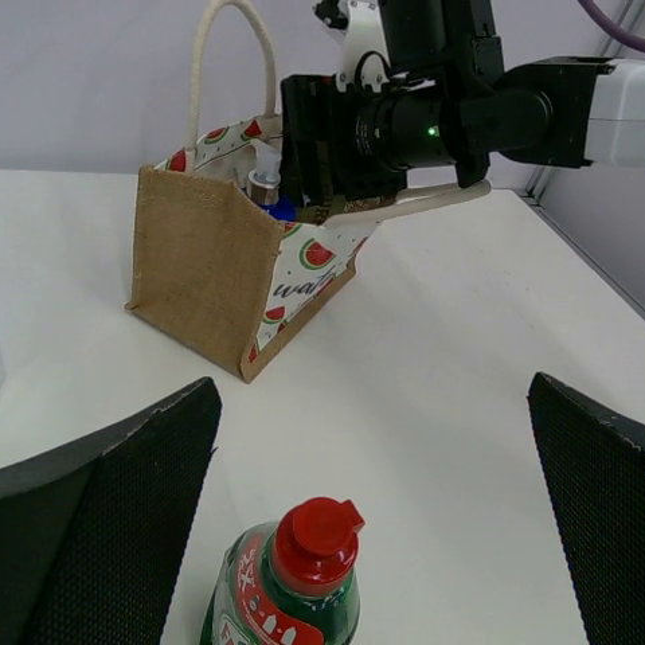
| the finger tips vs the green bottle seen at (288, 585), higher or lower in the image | higher |
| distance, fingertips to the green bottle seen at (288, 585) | 8.4 cm |
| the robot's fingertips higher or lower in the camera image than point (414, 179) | lower |
